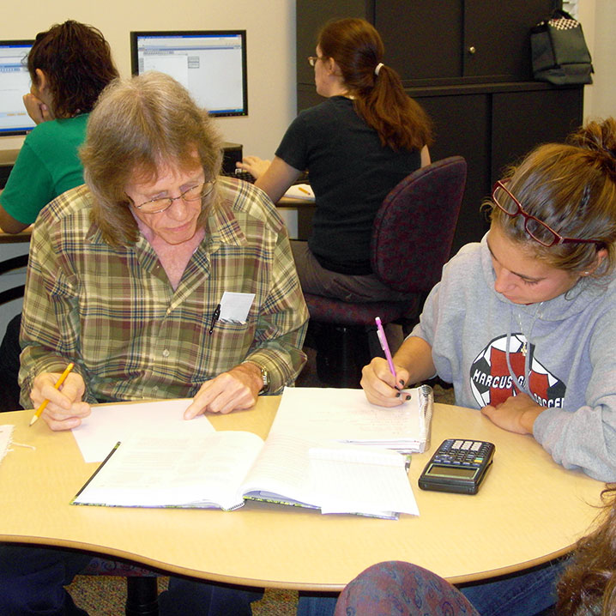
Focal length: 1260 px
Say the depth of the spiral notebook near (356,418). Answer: 174 cm.
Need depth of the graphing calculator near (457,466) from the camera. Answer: 160 cm.
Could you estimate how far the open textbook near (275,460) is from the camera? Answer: 159 cm.
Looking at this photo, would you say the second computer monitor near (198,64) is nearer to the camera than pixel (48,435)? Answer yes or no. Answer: No.
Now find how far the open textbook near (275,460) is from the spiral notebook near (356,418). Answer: 19 cm.
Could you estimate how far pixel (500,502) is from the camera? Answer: 155 cm.
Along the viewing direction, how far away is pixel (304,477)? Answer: 156 cm.
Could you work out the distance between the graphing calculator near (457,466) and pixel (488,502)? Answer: 7 cm.
